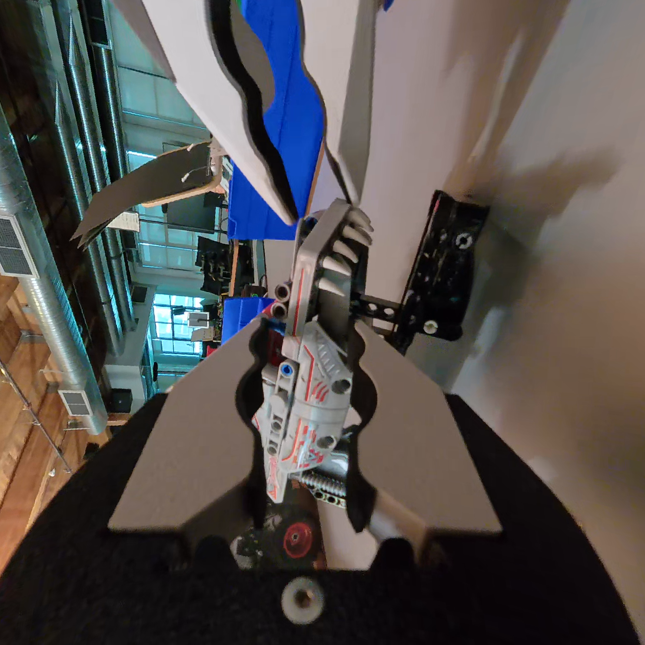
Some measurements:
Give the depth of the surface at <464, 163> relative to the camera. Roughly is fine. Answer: 19 cm
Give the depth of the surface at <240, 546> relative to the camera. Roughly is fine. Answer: 30 cm
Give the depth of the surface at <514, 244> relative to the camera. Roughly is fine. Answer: 15 cm
